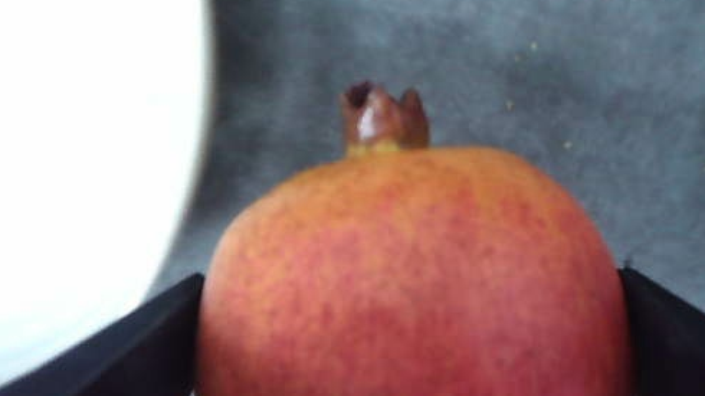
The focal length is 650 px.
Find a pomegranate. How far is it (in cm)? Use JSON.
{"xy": [415, 320], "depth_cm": 8.3}
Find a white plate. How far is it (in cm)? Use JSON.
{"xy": [75, 46], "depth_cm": 17.2}
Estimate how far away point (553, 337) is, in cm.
8.6
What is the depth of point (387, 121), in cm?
10.4
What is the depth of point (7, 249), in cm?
18.2
